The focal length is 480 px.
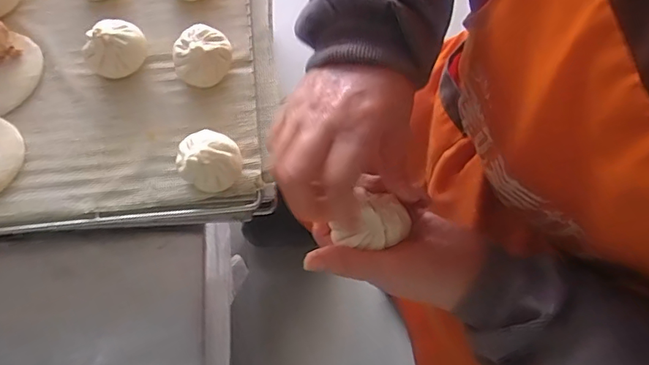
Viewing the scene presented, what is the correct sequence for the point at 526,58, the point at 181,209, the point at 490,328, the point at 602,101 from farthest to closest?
1. the point at 181,209
2. the point at 490,328
3. the point at 526,58
4. the point at 602,101

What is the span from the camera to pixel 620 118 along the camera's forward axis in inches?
9.02

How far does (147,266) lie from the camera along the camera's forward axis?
46.3cm

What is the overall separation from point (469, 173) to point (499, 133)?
4.93 inches

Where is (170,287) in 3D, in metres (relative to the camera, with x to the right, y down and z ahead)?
(-0.146, 0.100, 0.461)

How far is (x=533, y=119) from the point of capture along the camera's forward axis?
0.935 feet

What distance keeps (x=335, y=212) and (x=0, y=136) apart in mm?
345

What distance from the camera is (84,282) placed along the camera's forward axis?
0.46m

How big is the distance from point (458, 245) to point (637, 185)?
129 millimetres

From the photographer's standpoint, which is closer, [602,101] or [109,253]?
[602,101]

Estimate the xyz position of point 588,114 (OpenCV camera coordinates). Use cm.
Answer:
(13.4, -3.5, 24.6)

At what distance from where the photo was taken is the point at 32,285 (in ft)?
1.51

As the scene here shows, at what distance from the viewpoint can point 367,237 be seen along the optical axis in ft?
1.08

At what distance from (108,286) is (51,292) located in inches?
2.15

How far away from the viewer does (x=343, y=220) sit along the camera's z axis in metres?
0.32

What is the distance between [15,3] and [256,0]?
24.3 centimetres

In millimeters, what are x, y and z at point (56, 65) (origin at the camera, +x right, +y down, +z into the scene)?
(-269, -117, 485)

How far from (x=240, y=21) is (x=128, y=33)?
112 millimetres

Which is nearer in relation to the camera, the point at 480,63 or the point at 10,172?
the point at 480,63

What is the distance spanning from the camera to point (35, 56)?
0.48 metres

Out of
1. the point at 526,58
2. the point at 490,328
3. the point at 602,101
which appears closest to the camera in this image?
the point at 602,101

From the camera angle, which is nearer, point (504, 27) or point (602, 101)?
point (602, 101)

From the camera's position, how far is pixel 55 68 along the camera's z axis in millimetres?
483
